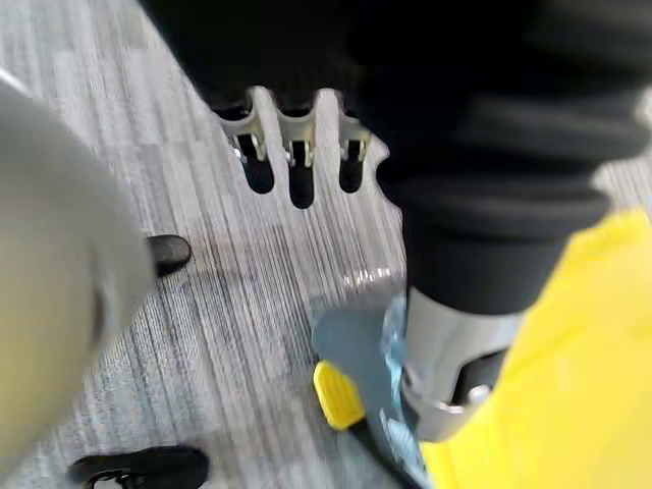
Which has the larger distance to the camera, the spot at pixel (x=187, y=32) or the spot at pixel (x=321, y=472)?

the spot at pixel (x=321, y=472)

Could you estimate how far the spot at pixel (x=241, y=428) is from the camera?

about 544 millimetres

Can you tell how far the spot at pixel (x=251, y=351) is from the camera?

about 563 millimetres

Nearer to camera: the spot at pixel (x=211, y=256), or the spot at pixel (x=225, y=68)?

the spot at pixel (x=225, y=68)

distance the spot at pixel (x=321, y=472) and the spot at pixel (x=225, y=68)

about 680 millimetres

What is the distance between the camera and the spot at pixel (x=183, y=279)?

about 540 millimetres

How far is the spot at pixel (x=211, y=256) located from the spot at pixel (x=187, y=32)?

about 546 millimetres

